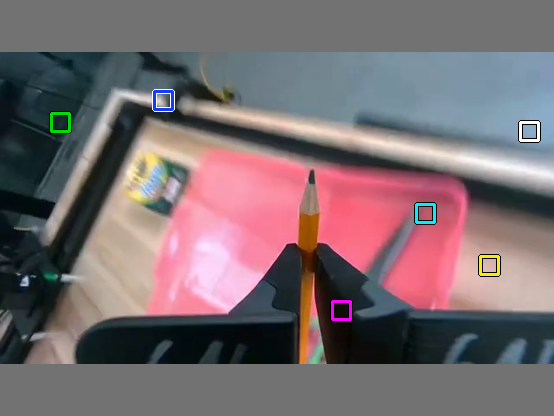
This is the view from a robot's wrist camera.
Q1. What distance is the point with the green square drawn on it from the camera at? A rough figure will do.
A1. About 263 cm from the camera.

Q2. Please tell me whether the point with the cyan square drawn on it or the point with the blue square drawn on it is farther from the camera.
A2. the point with the blue square drawn on it

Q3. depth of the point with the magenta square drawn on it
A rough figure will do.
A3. Approximately 6 cm.

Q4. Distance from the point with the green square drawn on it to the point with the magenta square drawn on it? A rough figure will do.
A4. Just about 344 cm.

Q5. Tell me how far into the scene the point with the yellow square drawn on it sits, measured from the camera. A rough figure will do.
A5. About 19 cm from the camera.

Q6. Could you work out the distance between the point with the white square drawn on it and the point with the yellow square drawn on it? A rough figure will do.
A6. Around 10 cm, point to point.

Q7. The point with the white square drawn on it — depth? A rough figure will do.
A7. 20 cm from the camera.

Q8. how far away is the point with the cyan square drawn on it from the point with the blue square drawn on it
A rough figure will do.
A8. That's roughly 41 cm.

